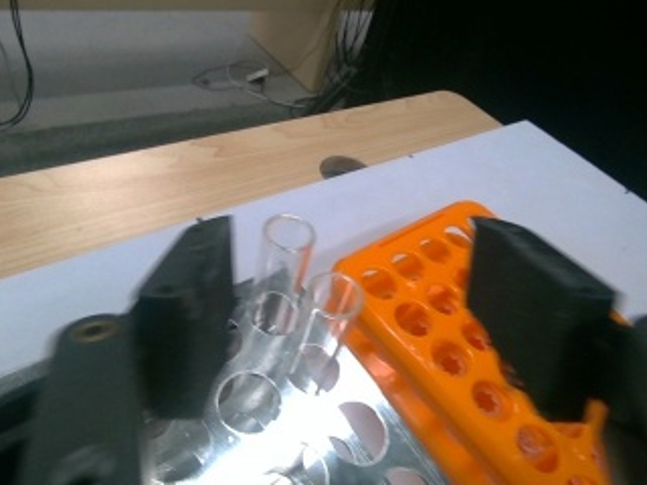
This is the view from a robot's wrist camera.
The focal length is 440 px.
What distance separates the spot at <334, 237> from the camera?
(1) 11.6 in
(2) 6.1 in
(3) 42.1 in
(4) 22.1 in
1
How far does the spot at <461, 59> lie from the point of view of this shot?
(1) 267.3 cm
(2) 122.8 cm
2
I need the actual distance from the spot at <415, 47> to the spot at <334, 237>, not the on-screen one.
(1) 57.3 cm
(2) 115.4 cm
2
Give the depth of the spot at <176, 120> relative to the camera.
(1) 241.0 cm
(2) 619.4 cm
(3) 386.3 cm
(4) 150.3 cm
4
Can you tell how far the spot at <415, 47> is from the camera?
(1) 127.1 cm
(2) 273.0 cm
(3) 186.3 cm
1
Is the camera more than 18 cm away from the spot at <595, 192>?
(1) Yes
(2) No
1
